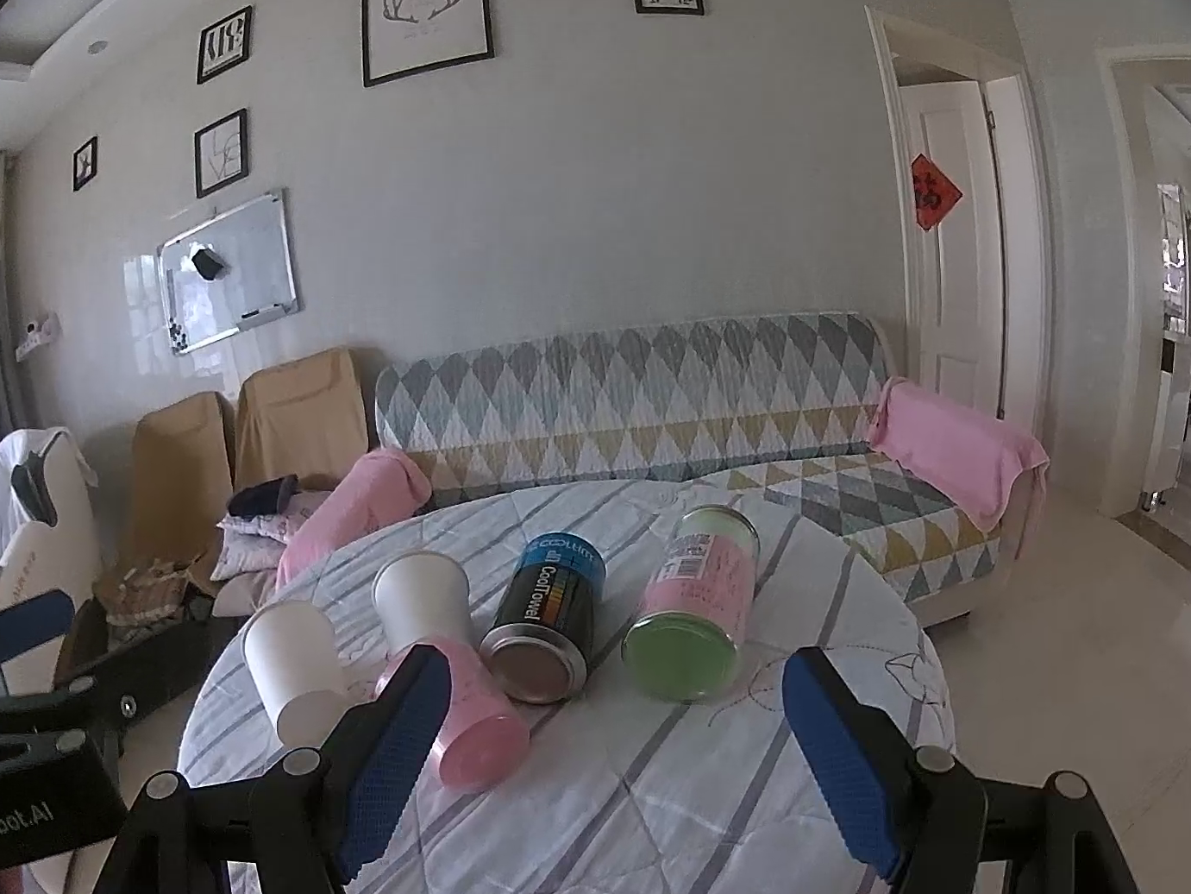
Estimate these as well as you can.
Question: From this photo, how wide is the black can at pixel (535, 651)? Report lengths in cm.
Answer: 5.7 centimeters

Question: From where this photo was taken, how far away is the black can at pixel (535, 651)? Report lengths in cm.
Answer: 28.7 centimeters

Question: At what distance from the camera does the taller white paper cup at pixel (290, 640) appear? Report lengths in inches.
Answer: 11.2 inches

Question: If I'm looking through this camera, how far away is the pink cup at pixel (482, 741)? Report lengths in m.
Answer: 0.236 meters

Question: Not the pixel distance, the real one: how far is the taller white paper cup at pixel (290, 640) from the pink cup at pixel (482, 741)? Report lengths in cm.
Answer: 15.1 centimeters

